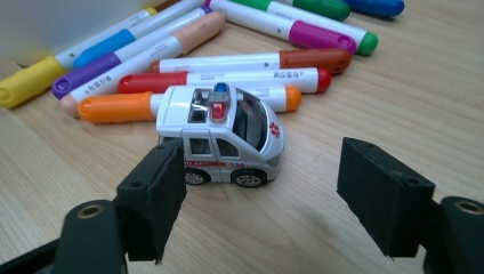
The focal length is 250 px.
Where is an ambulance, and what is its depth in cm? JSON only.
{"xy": [227, 127], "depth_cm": 10.9}
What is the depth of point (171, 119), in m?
0.110
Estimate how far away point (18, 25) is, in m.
0.160
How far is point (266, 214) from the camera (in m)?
0.119
